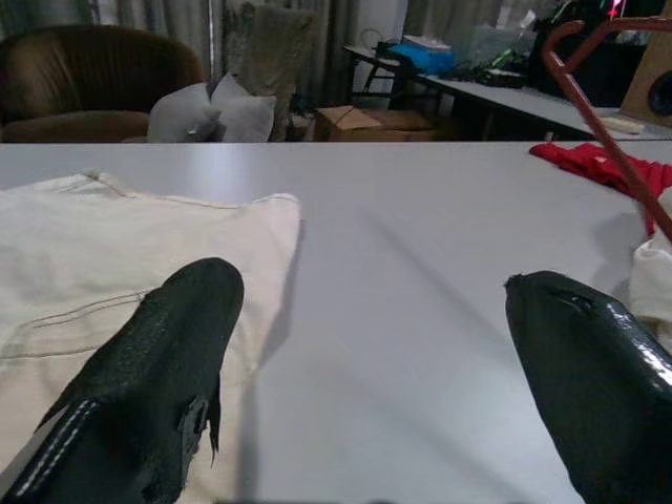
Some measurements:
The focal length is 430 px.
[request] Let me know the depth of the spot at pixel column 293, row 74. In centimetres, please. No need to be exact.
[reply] 127 centimetres, roughly.
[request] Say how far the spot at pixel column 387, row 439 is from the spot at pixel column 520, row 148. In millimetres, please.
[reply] I get 718 millimetres.
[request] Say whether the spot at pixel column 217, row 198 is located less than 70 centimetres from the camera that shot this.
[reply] yes
